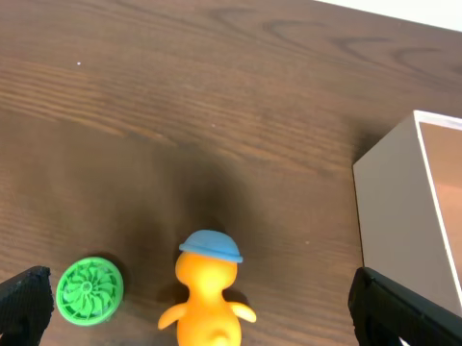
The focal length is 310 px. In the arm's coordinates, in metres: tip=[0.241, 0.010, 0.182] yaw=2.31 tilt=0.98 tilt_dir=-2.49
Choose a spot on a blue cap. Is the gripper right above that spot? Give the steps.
Blue cap: pixel (208, 243)
Going straight down, the gripper lands at: (165, 324)
Gap right in the picture ≈ 0.030 m
Gap up in the picture ≈ 0.059 m
Picture right, in the arm's axes = (cos(yaw), sin(yaw)) = (cos(2.31), sin(2.31)) = (-0.674, 0.739)
Picture up, in the arm's axes = (-sin(yaw), cos(yaw)) = (-0.739, -0.674)
Move = gap right * picture right + gap up * picture up = 0.030 * (-0.674, 0.739) + 0.059 * (-0.739, -0.674) = (-0.064, -0.018) m
New position = tip + move = (0.241, 0.010) + (-0.064, -0.018) = (0.177, -0.008) m
Length of the move = sqrt((-0.064)^2 + (-0.018)^2) = 0.066 m
Lined up (within 0.02 m)? 0.066 >= 0.02, so no
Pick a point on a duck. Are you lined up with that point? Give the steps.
Duck: pixel (206, 316)
Going straight down, the gripper lands at: (165, 324)
Gap right in the picture ≈ 0.029 m
Gap up in the picture ≈ 0.005 m
Picture right, in the arm's axes = (cos(yaw), sin(yaw)) = (cos(2.31), sin(2.31)) = (-0.674, 0.739)
Picture up, in the arm's axes = (-sin(yaw), cos(yaw)) = (-0.739, -0.674)
Move = gap right * picture right + gap up * picture up = 0.029 * (-0.674, 0.739) + 0.005 * (-0.739, -0.674) = (-0.023, 0.018) m
New position = tip + move = (0.241, 0.010) + (-0.023, 0.018) = (0.218, 0.028) m
Length of the move = sqrt((-0.023)^2 + 0.018^2) = 0.029 m
Lined up (within 0.02 m)? 0.029 >= 0.02, so no
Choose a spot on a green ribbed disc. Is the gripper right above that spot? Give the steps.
Green ribbed disc: pixel (90, 286)
Going straight down, the gripper lands at: (165, 324)
Gap right in the picture ≈ -0.061 m
Gap up in the picture ≈ 0.027 m
Picture right, in the arm's axes = (cos(yaw), sin(yaw)) = (cos(2.31), sin(2.31)) = (-0.674, 0.739)
Picture up, in the arm's axes = (-sin(yaw), cos(yaw)) = (-0.739, -0.674)
Move = gap right * picture right + gap up * picture up = -0.061 * (-0.674, 0.739) + 0.027 * (-0.739, -0.674) = (0.021, -0.063) m
New position = tip + move = (0.241, 0.010) + (0.021, -0.063) = (0.262, -0.053) m
Length of the move = sqrt(0.021^2 + (-0.063)^2) = 0.066 m
Lined up (within 0.02 m)? 0.066 >= 0.02, so no
